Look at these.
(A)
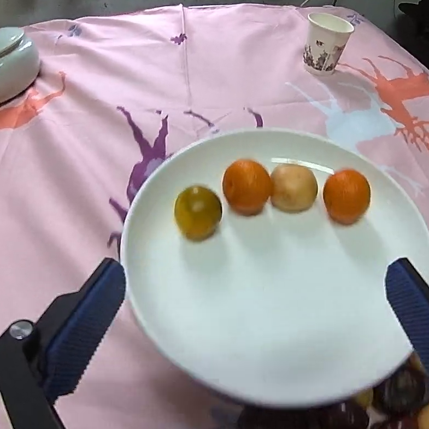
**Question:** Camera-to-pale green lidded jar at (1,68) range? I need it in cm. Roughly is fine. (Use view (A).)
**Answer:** 36

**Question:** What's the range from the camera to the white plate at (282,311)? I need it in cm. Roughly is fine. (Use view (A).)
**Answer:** 24

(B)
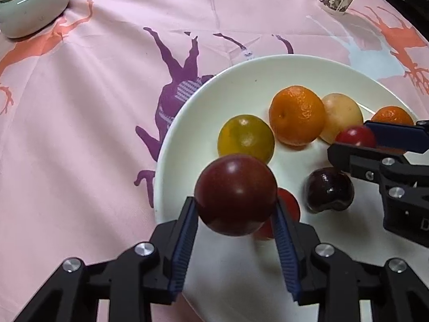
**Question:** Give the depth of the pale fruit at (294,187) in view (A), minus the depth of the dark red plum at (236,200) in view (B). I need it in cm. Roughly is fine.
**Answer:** 19

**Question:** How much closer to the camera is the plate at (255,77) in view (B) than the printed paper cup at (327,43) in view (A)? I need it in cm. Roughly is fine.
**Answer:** 25

